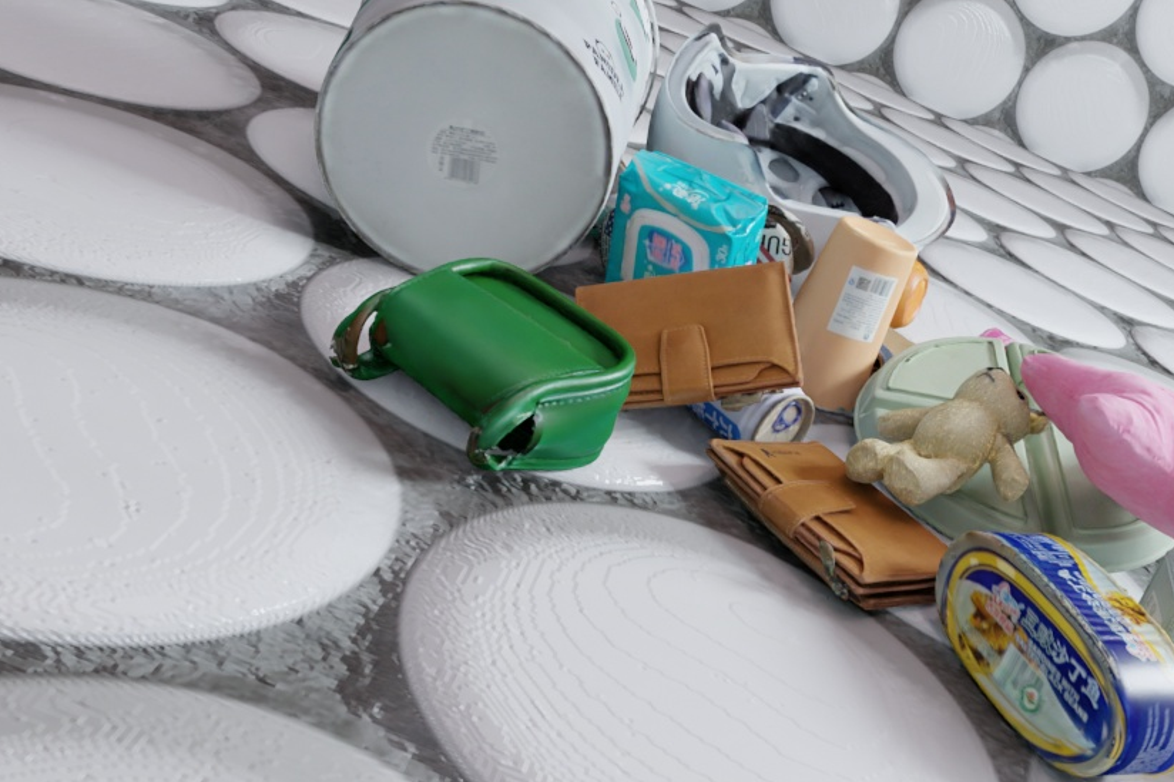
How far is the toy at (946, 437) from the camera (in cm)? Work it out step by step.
Endpoints: (852, 480), (1027, 402)
Physical span ≈ 11.4 cm
Span in pixels = √((1027 - 852)² + (480 - 402)²) = 192 px
Focal length ≈ 1310 px
Distance = focal length · physical span / span in pixels = 1310 · 11.4 / 192 = 77.8 cm
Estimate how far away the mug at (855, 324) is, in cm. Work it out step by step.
Endpoints: (904, 237), (805, 392)
Physical span ≈ 12.9 cm
Span in pixels = √((904 - 805)² + (392 - 237)²) = 184 px
Distance = focal length · physical span / span in pixels = 1310 · 12.9 / 184 = 91.8 cm
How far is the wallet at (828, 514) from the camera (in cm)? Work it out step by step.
Endpoints: (718, 438), (925, 604)
Physical span ≈ 14.5 cm
Span in pixels = √((925 - 718)² + (604 - 438)²) = 265 px
Distance = focal length · physical span / span in pixels = 1310 · 14.5 / 265 = 71.7 cm
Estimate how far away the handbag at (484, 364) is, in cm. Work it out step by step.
Endpoints: (366, 298), (596, 459)
Physical span ≈ 14.5 cm
Span in pixels = √((596 - 366)² + (459 - 298)²) = 281 px
Distance = focal length · physical span / span in pixels = 1310 · 14.5 / 281 = 67.6 cm
